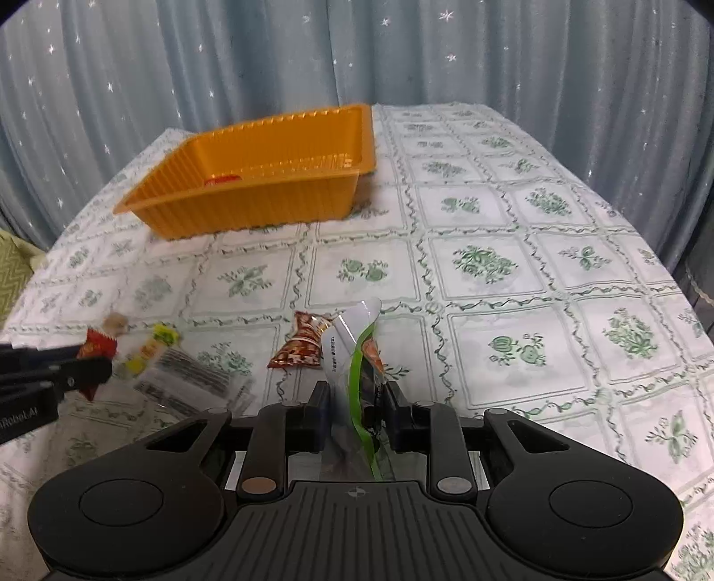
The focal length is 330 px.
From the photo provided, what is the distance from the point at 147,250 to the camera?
0.329 m

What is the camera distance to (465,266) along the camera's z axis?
0.836 feet

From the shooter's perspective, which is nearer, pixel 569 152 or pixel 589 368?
pixel 589 368

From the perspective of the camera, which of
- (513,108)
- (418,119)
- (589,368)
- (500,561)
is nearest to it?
(500,561)

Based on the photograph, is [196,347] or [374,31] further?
[374,31]

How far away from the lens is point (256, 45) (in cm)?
56.9

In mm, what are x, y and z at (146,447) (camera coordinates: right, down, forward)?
(-50, 33, 63)

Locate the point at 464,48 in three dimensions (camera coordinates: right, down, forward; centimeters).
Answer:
(23.1, -55.4, 52.6)

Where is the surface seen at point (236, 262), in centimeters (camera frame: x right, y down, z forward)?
(-10.9, -4.3, 29.0)

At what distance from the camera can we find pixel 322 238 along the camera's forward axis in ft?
0.975

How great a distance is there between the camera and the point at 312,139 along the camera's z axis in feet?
1.327

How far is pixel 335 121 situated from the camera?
388 mm

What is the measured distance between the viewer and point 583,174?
688 millimetres

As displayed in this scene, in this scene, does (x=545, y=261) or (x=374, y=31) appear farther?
(x=374, y=31)

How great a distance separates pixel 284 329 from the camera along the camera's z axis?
232 millimetres

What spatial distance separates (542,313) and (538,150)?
0.329 m

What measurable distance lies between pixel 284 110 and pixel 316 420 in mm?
743

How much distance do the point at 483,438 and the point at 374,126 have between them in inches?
21.37

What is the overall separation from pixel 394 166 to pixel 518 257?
0.666ft

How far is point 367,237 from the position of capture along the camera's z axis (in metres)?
0.292

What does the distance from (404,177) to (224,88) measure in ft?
1.929

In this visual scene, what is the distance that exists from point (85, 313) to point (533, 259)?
0.441 metres

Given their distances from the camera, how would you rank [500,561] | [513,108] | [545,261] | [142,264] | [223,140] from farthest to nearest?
1. [513,108]
2. [223,140]
3. [142,264]
4. [545,261]
5. [500,561]
